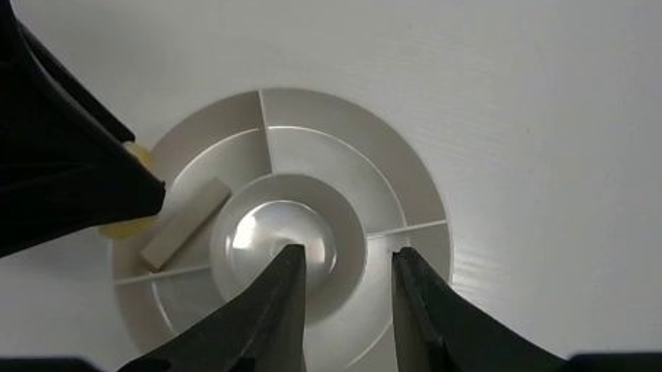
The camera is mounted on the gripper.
Query: Is the gripper pointing at the round white divided bowl near x=345, y=208 tightly enough, meaning within 23 mm? True or false?
Result: False
Query: Compute the depth of the round white divided bowl near x=345, y=208 in camera coordinates. [millimetres]
Result: 229
